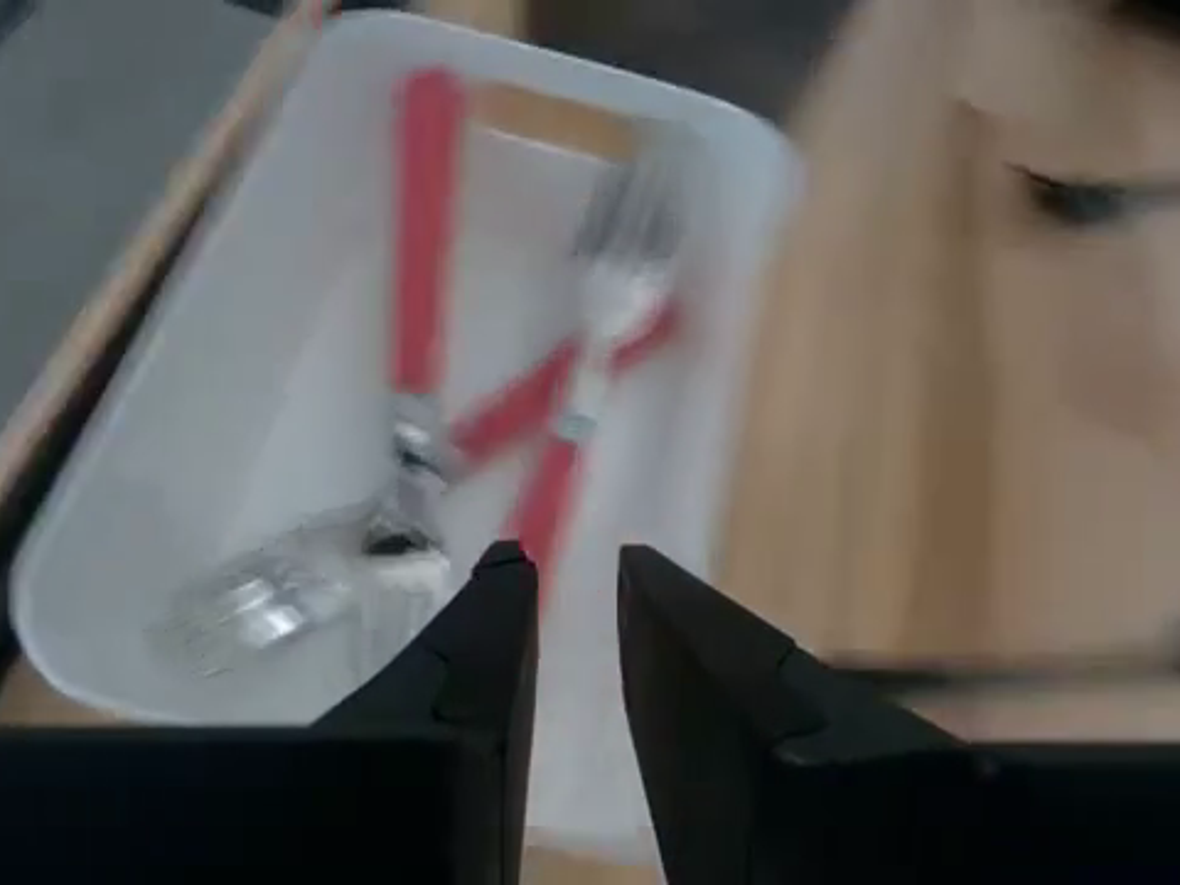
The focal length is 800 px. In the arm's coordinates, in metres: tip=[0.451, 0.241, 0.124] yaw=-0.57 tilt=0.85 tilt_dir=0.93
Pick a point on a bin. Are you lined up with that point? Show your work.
Bin: at (310, 320)
Where the gripper would land if it went straight down: (529, 738)
Offset right in the image ≈ -0.072 m
Offset up in the image ≈ 0.126 m
Image right, in the arm's axes = (cos(yaw), sin(yaw)) = (cos(-0.57), sin(-0.57)) = (0.842, -0.540)
Image up, in the arm's axes = (-sin(yaw), cos(yaw)) = (0.540, 0.842)
Move = offset right * image right + offset up * image up = -0.072 * (0.842, -0.540) + 0.126 * (0.540, 0.842) = (0.007, 0.145) m
New position = tip + move = (0.451, 0.241) + (0.007, 0.145) = (0.458, 0.386) m
Length of the move = sqrt(0.007^2 + 0.145^2) = 0.145 m
Lined up (within 0.02 m)? 0.145 >= 0.02, so no
